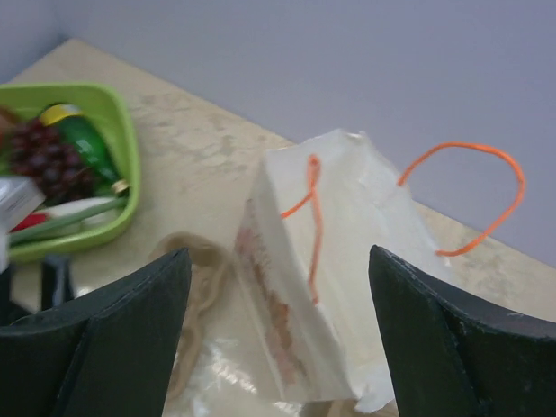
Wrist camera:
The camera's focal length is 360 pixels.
1. Which one's further back, pixel [391, 39] or pixel [394, 173]?
A: pixel [394, 173] B: pixel [391, 39]
B
2. Which one's further back, pixel [449, 365] or pixel [359, 165]?
A: pixel [359, 165] B: pixel [449, 365]
A
3. Which one's further back, pixel [438, 365] or pixel [404, 113]?
A: pixel [438, 365] B: pixel [404, 113]
B
4. Give me the range from the camera to pixel [408, 163].
A: 606 millimeters B: 343 millimeters C: 194 millimeters
A
